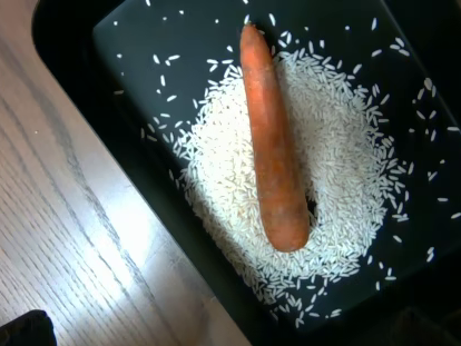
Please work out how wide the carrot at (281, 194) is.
2.3 cm
